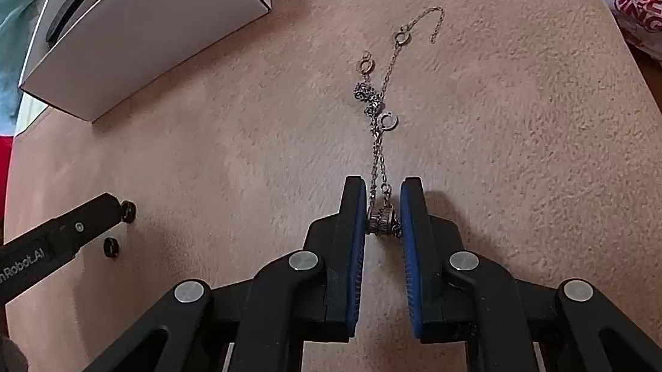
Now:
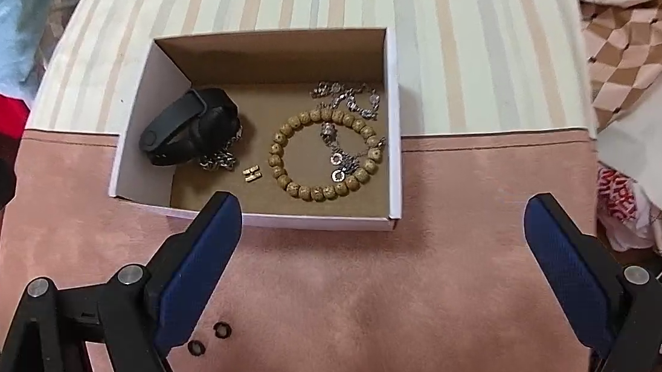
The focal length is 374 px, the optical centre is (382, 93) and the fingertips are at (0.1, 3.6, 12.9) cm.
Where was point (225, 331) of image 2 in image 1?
[129, 213]
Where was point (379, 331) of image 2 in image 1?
[273, 132]
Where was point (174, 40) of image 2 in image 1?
out of view
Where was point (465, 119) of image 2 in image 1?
out of view
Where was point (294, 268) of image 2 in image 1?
[181, 101]
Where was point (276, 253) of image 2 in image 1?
[165, 96]
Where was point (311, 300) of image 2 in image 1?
[197, 128]
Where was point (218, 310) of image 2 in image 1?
[122, 186]
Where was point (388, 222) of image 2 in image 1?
out of view
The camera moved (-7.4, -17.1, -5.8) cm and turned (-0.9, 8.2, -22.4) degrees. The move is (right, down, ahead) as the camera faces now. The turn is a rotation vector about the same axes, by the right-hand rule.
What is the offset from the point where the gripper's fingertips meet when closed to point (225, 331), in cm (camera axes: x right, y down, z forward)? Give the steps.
In image 1: (129, 213)
Lens distortion: too large to triangulate
Estimated depth ≈ 21.0 cm
Right of the camera ≈ -11.2 cm
Down from the camera ≈ 17.0 cm
Offset = (right, down, depth) - fingertips = (-11.2, 17.0, 21.0) - (0.1, 3.6, 12.9) = (-11.3, 13.4, 8.1) cm
Is that point where the fingertips would close? no
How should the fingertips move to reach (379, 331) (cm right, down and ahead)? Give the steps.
In image 1: (273, 132)
Lens distortion: too large to triangulate
Estimated depth ≈ 21.6 cm
Right of the camera ≈ -0.2 cm
Down from the camera ≈ 16.1 cm
Offset = (right, down, depth) - fingertips = (-0.2, 16.1, 21.6) - (0.1, 3.6, 12.9) = (-0.3, 12.5, 8.7) cm
Is that point where the fingertips would close? no
